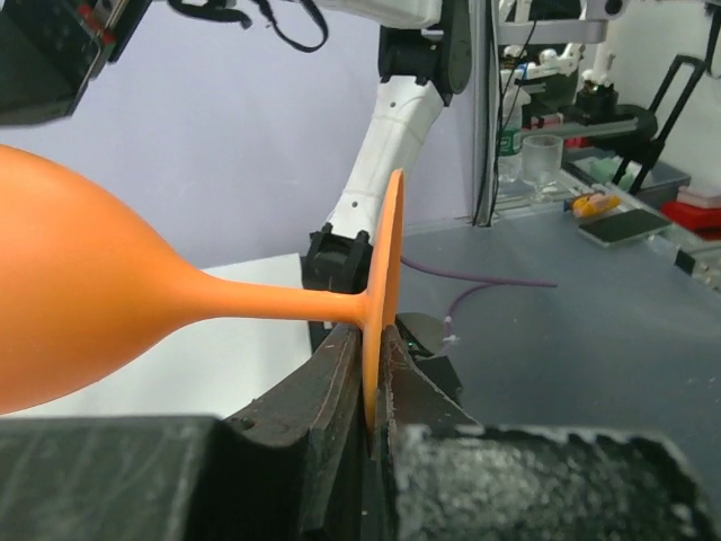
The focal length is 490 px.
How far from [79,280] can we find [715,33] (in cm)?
278.9

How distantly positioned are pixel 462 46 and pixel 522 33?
0.762 ft

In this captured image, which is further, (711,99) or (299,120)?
(711,99)

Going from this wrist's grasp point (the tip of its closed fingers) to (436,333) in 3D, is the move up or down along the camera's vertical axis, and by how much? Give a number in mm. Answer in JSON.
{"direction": "down", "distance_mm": 59}

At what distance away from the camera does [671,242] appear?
70.5 centimetres

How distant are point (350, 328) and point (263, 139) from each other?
2.194ft

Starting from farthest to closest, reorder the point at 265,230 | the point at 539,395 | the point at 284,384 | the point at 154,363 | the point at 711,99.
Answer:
the point at 711,99
the point at 265,230
the point at 154,363
the point at 539,395
the point at 284,384

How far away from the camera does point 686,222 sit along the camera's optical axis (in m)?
2.306

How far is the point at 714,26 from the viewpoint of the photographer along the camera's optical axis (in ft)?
6.864

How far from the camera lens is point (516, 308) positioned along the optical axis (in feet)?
2.050

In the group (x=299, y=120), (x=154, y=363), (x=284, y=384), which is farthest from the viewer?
(x=299, y=120)

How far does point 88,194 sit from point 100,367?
45mm

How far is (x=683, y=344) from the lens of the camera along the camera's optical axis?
21.15 inches

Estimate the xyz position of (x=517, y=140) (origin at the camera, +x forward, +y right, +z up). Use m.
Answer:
(0.848, 0.278, 0.229)

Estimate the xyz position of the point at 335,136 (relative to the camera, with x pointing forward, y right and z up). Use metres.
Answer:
(0.766, -0.039, 0.208)

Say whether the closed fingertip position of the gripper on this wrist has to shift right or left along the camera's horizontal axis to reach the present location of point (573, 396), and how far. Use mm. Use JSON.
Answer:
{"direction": "right", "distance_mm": 218}

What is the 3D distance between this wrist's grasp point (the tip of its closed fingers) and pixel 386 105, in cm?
41.2

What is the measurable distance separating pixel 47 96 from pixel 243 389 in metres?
0.383

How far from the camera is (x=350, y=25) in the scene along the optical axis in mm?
688

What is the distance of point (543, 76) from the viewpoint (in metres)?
1.216

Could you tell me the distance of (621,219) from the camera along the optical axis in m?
0.778

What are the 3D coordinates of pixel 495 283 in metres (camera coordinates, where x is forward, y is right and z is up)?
(0.676, 0.189, -0.018)

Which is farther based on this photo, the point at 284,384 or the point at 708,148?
the point at 708,148

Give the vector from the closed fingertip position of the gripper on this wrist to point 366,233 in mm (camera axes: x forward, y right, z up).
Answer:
(349, 3, 55)

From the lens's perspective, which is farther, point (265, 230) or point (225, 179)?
point (265, 230)

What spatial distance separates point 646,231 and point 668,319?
21.4 centimetres

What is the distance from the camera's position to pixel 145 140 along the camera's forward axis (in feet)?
2.382
